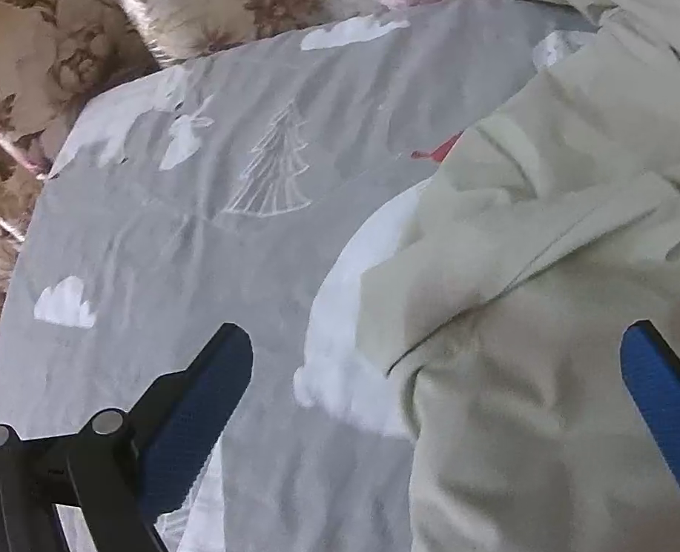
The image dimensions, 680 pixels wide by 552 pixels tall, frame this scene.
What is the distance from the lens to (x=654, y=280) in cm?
14.2

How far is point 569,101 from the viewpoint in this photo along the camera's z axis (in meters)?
0.185

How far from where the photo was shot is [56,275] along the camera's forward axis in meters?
0.292

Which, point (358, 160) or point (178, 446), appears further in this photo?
point (358, 160)

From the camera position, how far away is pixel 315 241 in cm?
22.4

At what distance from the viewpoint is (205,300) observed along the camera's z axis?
0.766 feet

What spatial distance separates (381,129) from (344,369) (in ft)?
0.425

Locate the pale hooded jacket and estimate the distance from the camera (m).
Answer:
(655, 245), 0.147 m

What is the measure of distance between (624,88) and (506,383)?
6.14 inches

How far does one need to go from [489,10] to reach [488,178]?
159 mm

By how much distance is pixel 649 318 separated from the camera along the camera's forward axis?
138 millimetres

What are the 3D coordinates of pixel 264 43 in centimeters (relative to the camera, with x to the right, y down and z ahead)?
(-6.5, -17.4, 31.8)

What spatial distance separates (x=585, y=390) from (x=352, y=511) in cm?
10.1

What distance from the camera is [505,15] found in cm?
24.7

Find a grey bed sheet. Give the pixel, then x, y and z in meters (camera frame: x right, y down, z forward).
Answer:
(172,245), at (-0.100, -0.015, 0.258)

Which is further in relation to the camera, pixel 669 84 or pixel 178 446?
pixel 669 84

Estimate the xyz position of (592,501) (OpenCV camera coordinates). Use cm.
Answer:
(7.7, 7.9, 12.1)

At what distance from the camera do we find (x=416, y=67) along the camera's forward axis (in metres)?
0.251

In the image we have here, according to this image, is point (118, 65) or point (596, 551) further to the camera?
point (118, 65)
